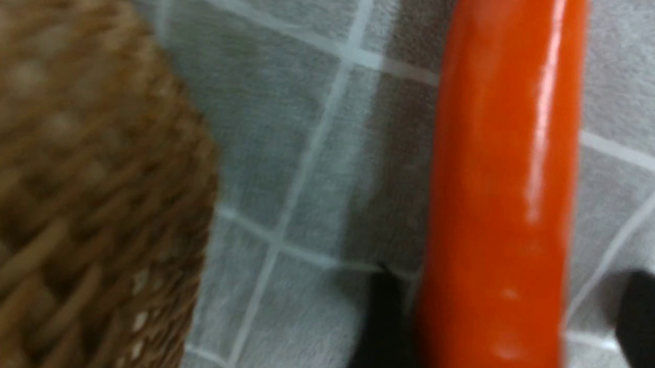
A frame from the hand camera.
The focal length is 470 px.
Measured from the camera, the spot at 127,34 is 91 millimetres away.
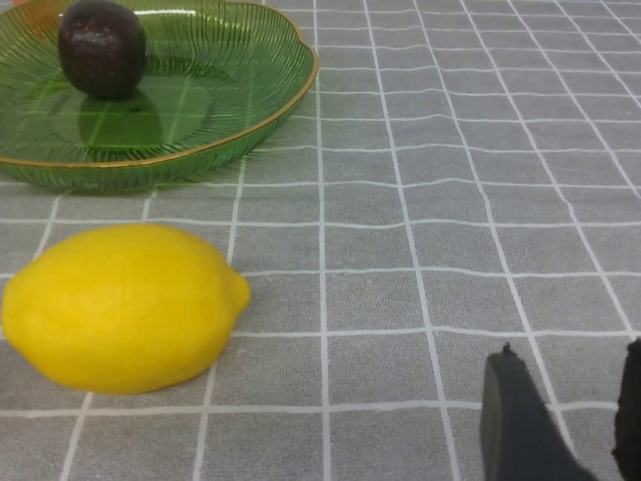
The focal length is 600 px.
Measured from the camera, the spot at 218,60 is 460 millimetres away.
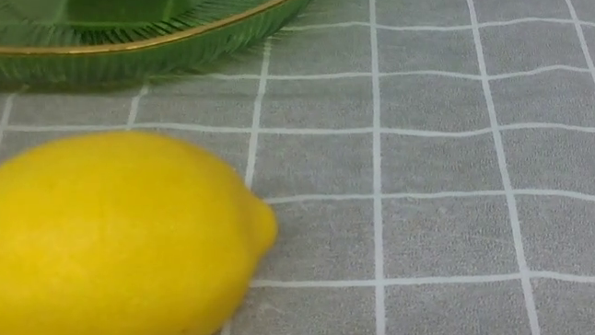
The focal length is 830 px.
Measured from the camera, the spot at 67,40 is 383 millimetres away.
